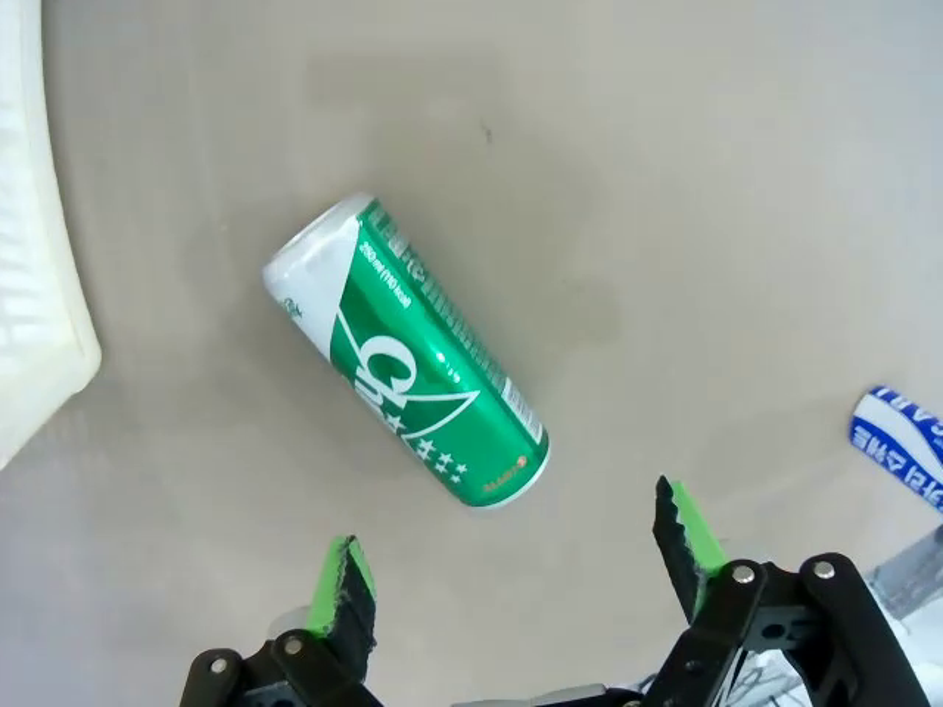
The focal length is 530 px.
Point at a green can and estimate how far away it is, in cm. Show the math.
Position in the image: (407, 377)
Opposite edges: (365, 399), (462, 320)
Size in the image = √((462 - 365)² + (399 - 320)²) = 125 px
True size ≈ 4.7 cm
Depth = focal length · true size / size in the image = 530 · 4.7 / 125 = 19.9 cm
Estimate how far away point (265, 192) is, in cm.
20.3
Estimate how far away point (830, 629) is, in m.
0.071
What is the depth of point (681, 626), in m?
0.371
